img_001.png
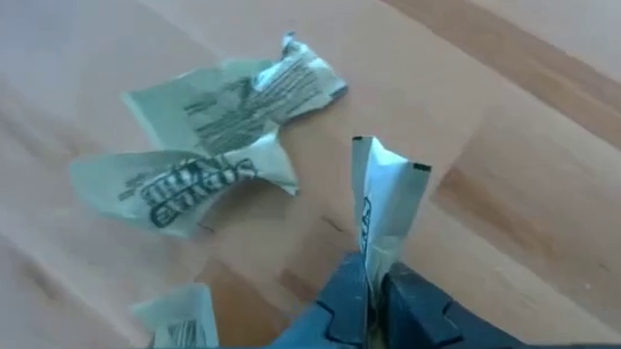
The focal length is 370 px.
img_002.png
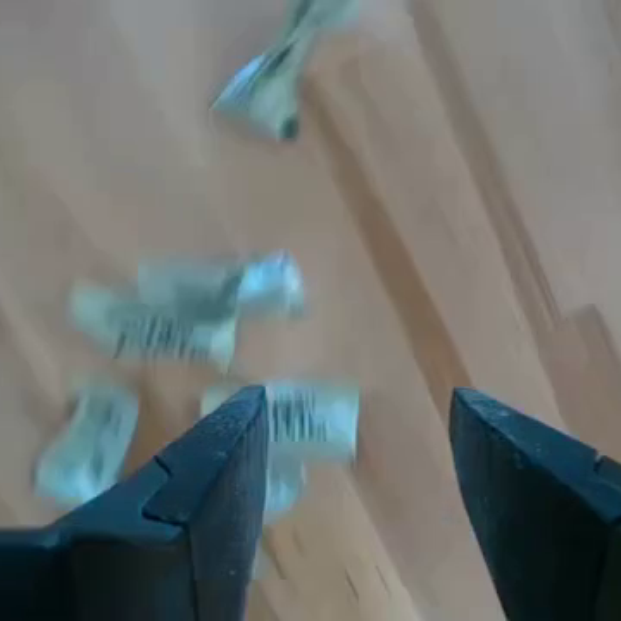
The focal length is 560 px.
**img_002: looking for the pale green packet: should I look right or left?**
Left.

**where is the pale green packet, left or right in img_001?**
Left.

